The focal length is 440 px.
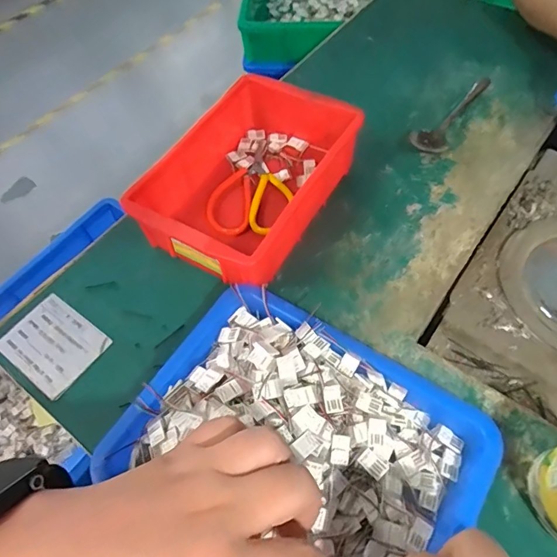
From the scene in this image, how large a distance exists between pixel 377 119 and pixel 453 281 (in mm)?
194

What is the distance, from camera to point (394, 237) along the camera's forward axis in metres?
0.389

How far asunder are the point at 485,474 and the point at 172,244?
0.916 feet

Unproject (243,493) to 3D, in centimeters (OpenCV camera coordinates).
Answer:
(-1.7, 10.1, 20.9)

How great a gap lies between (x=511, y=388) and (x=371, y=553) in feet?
0.541

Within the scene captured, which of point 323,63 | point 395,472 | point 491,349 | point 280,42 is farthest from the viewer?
point 280,42

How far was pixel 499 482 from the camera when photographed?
28.8 cm

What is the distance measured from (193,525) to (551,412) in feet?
0.883

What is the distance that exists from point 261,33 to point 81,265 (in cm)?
43.8

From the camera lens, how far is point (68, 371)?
13.33 inches

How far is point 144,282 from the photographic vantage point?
0.379 m

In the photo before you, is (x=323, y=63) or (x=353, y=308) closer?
(x=353, y=308)

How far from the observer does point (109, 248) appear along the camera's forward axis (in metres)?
0.398

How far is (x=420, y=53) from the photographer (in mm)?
506

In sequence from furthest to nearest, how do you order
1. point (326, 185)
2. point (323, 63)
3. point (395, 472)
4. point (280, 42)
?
point (280, 42), point (323, 63), point (326, 185), point (395, 472)

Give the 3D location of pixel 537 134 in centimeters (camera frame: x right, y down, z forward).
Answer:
(25.6, -14.2, 43.6)

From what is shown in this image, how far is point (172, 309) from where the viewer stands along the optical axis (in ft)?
1.197

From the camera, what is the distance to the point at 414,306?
35.6 centimetres

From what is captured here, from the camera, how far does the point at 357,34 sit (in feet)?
1.714

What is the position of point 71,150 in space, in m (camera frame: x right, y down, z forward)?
(-0.647, -0.400, 1.380)

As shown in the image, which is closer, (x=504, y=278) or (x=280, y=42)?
(x=504, y=278)

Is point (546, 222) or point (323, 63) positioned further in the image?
point (323, 63)
